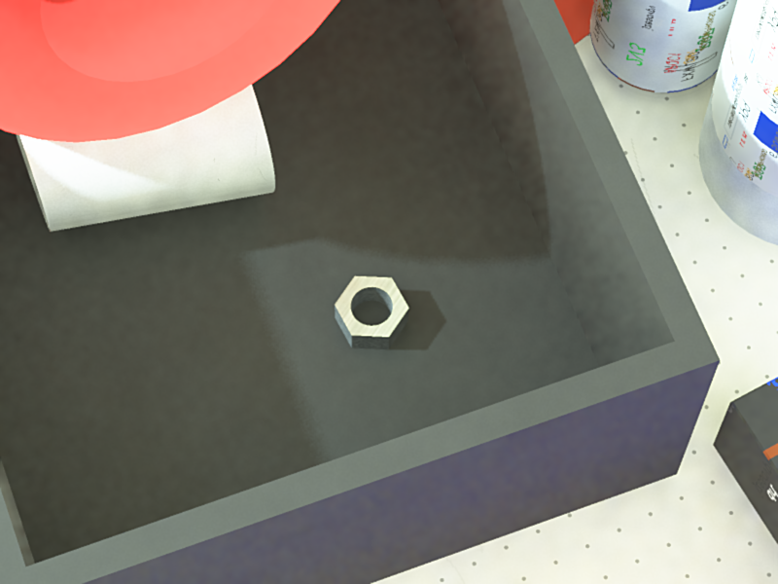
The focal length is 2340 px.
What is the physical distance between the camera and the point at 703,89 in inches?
39.18

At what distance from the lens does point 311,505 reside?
2.604ft

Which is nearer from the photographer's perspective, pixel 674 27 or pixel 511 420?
pixel 511 420

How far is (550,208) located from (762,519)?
0.484ft

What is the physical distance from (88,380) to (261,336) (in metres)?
0.07

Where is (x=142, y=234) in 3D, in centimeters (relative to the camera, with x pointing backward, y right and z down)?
(-96.0, -10.1, -2.4)

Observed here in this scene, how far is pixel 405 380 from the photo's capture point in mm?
935

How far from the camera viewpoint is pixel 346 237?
3.151 ft

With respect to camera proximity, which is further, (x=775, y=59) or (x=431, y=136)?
(x=431, y=136)

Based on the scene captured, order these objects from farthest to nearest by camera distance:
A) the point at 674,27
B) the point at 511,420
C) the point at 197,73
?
the point at 674,27
the point at 197,73
the point at 511,420

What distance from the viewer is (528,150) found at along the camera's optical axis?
93.5cm

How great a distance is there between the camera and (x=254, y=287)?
951mm

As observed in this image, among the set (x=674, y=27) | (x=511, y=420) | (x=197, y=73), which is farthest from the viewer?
(x=674, y=27)

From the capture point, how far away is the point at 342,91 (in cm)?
98.8

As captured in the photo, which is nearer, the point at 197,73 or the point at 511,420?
the point at 511,420

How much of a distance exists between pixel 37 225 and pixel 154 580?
0.21 metres

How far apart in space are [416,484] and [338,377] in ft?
0.42

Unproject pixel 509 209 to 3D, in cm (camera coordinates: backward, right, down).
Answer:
(-96.6, 5.0, -3.4)

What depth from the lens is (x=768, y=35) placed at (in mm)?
848

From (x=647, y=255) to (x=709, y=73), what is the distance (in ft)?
0.59

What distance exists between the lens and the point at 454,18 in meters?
0.99

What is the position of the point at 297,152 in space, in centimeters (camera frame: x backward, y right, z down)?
(-97.6, -3.8, -5.8)

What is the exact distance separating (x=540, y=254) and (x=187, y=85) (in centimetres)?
17.5
